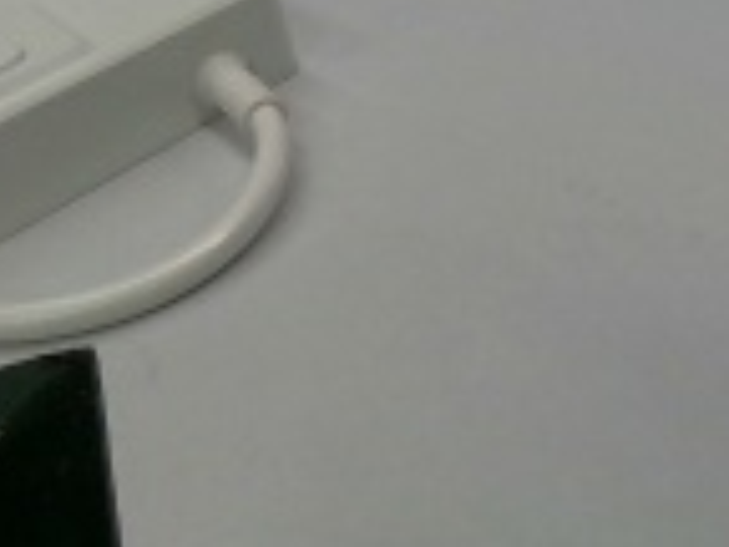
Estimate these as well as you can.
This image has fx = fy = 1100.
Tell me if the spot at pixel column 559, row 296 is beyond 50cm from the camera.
no
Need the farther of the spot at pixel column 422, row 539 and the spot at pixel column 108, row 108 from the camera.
spot at pixel column 108, row 108
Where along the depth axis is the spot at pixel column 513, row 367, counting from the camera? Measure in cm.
18.6
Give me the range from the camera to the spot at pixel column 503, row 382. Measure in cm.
18.4
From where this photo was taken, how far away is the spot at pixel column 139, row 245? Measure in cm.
22.4
